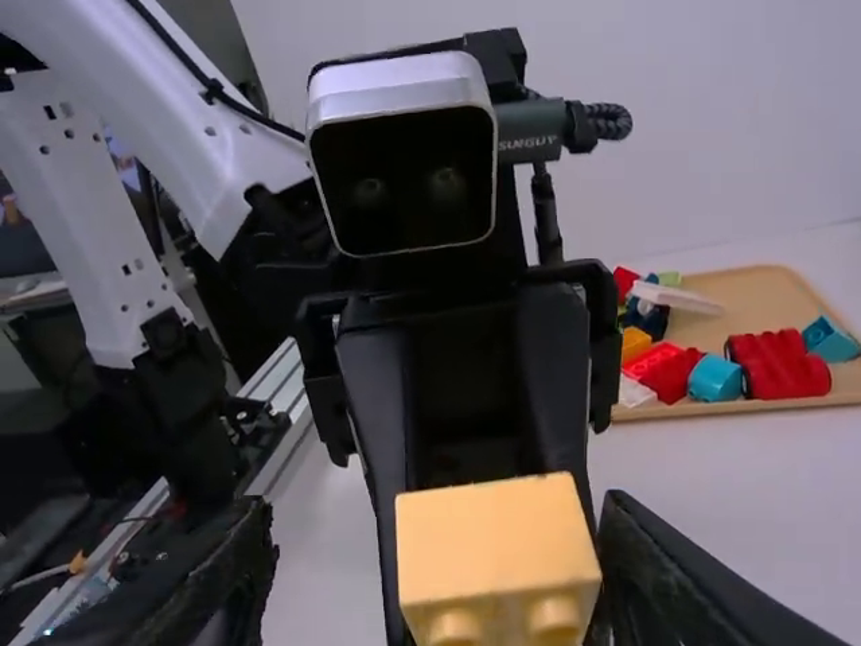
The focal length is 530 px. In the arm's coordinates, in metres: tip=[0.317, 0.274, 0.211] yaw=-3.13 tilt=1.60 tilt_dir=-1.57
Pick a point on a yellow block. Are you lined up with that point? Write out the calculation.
Yellow block: pixel (498, 564)
Where the gripper would land, going straight down: (435, 522)
Offset right in the image: about 0.011 m
Offset up in the image: about -0.014 m
Image right, in the arm's axes = (cos(yaw), sin(yaw)) = (cos(-3.13), sin(-3.13)) = (-1.000, -0.012)
Image up, in the arm's axes = (-sin(yaw), cos(yaw)) = (0.012, -1.000)
Move = offset right * image right + offset up * image up = 0.011 * (-1.000, -0.012) + (-0.014) * (0.012, -1.000) = (-0.011, 0.014) m
New position = tip + move = (0.317, 0.274) + (-0.011, 0.014) = (0.306, 0.288) m
Distance to move = sqrt((-0.011)^2 + 0.014^2) = 0.018 m
Lined up (within 0.02 m)? 0.018 < 0.02, so yes
